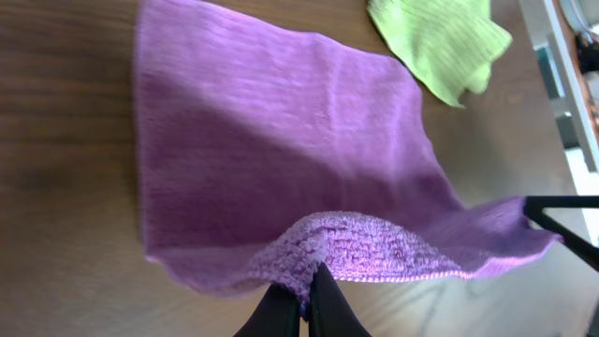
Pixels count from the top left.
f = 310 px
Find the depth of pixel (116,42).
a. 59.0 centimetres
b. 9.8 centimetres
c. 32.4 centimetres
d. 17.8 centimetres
d. 17.8 centimetres
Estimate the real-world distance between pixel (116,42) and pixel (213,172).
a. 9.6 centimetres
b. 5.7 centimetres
a. 9.6 centimetres
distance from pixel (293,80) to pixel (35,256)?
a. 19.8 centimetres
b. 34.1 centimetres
a. 19.8 centimetres
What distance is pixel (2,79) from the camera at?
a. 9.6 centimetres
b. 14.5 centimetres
b. 14.5 centimetres
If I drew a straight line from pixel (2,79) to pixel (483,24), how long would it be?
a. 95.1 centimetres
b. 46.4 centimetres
b. 46.4 centimetres
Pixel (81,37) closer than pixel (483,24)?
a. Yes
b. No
a. Yes
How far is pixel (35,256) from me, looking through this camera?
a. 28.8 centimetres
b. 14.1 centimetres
b. 14.1 centimetres
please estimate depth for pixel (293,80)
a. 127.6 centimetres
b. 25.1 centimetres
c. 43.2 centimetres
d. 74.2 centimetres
b. 25.1 centimetres
